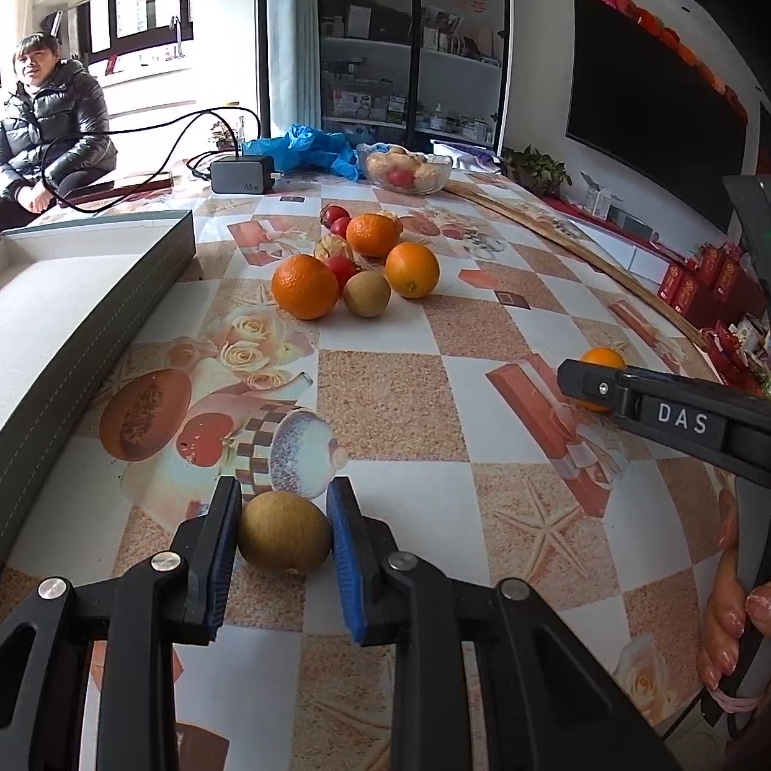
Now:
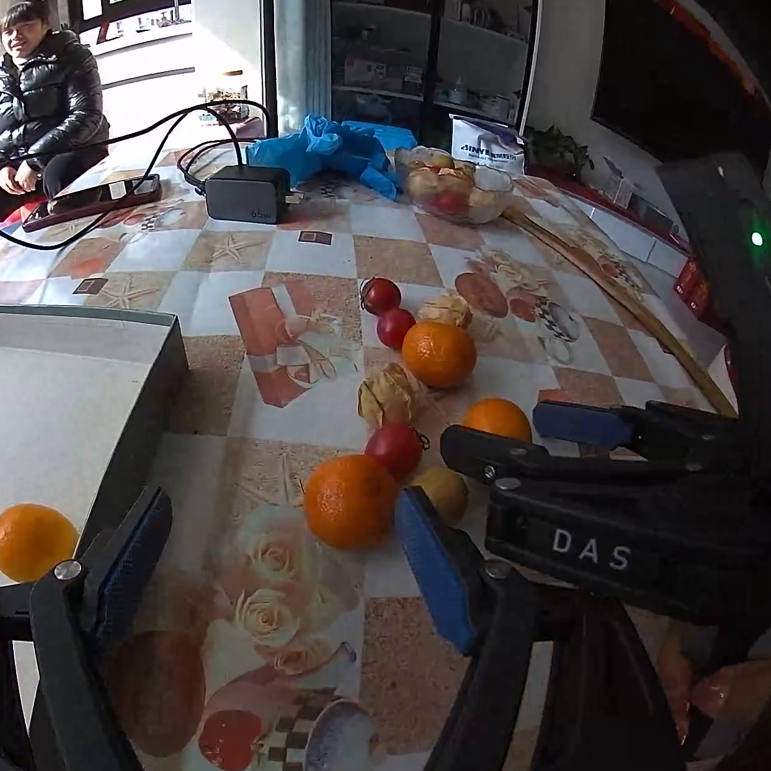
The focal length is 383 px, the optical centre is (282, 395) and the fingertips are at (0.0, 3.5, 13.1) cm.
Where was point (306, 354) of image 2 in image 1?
[280, 246]
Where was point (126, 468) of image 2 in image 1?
[143, 279]
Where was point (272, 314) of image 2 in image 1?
[257, 231]
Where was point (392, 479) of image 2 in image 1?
[335, 279]
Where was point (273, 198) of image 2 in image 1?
[261, 174]
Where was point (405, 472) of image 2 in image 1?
[346, 283]
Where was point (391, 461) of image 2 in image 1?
[335, 270]
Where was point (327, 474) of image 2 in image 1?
[286, 266]
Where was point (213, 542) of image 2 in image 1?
[208, 321]
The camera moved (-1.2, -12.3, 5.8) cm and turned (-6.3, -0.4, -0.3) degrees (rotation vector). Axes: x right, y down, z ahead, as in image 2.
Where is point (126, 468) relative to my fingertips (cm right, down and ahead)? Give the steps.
Same point in image 1: (143, 279)
Lens distortion: too large to triangulate
Depth ~ 14.3 cm
Right of the camera ~ -6.3 cm
Down from the camera ~ 2.9 cm
Offset = (right, down, depth) - fingertips = (-6.3, 2.9, 14.3) - (0.0, 3.5, 13.1) = (-6.3, -0.6, 1.2) cm
Between the fingers? no
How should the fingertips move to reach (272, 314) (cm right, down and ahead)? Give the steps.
Same point in image 1: (257, 231)
Lens distortion: too large to triangulate
Depth ~ 22.7 cm
Right of the camera = (x - centre x) * depth / focal length = (272 - 282) * 22.7 / 383 = -0.6 cm
Down from the camera = (y - centre y) * depth / focal length = (314 - 395) * 22.7 / 383 = -4.8 cm
Offset = (right, down, depth) - fingertips = (-0.6, -4.8, 22.7) - (0.0, 3.5, 13.1) = (-0.6, -8.3, 9.6) cm
Between the fingers? no
